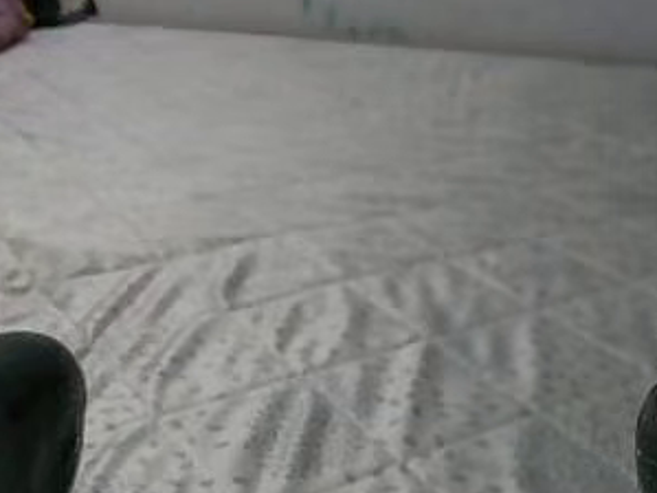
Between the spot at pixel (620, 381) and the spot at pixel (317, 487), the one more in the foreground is the spot at pixel (317, 487).
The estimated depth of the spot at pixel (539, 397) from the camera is 535 millimeters.
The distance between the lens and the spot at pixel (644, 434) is 103 millimeters.
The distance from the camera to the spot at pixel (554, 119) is 1061 millimeters.
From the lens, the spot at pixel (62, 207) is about 771 millimeters away.
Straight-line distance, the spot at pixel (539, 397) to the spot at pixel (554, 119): 591 millimeters.
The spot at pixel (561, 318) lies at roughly 628 millimeters from the camera.
